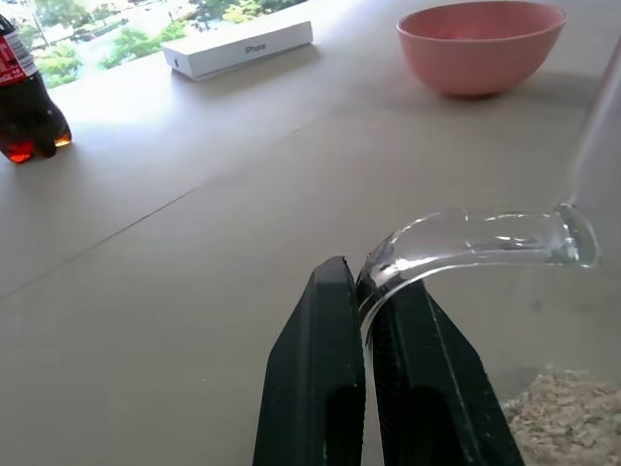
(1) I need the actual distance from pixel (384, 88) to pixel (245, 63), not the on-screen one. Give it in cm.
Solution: 19.9 centimetres
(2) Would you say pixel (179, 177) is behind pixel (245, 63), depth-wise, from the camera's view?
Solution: no
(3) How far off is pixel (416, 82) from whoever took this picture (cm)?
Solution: 36.5 centimetres
